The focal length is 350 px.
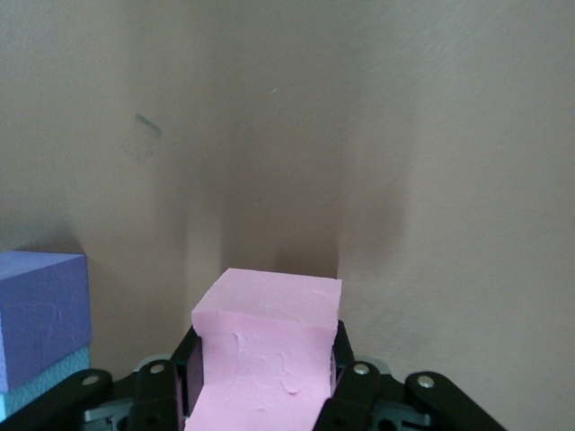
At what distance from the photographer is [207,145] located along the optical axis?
206 mm

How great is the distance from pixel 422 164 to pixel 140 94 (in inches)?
6.68

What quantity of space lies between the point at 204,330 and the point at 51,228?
0.159 m

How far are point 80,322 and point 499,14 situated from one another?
300 millimetres

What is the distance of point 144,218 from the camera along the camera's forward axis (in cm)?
21.8

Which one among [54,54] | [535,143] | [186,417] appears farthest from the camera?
[54,54]

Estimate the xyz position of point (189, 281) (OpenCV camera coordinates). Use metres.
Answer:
(-0.063, 0.039, 0.217)

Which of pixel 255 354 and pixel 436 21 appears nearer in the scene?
pixel 255 354

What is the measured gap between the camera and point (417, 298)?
194mm

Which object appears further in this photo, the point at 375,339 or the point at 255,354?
the point at 375,339

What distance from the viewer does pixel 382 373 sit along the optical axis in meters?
0.114

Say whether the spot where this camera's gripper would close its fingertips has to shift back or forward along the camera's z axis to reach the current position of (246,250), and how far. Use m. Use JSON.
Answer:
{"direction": "forward", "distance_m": 0.044}

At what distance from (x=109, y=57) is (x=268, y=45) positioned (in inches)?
3.92

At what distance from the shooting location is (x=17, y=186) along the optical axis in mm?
231

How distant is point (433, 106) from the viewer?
0.597 feet

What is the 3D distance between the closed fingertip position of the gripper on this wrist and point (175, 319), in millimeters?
85

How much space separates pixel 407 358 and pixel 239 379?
4.19 inches

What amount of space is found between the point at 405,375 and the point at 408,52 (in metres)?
0.179

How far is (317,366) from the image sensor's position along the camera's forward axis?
5.31 inches

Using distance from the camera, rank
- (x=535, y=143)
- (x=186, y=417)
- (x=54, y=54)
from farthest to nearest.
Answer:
(x=54, y=54) > (x=535, y=143) > (x=186, y=417)

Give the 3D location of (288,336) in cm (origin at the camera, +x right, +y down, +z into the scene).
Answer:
(-0.1, 4.5, 13.5)

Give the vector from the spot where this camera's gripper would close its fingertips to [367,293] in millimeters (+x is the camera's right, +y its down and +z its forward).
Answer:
(54, -20, 34)

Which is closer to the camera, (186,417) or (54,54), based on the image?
(186,417)

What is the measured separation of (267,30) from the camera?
0.632ft

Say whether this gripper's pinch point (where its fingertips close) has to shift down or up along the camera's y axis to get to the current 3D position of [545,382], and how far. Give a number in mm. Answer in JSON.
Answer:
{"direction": "down", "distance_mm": 26}

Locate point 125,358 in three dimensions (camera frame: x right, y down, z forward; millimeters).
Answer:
(-110, 93, 231)

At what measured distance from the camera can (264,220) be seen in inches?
8.05
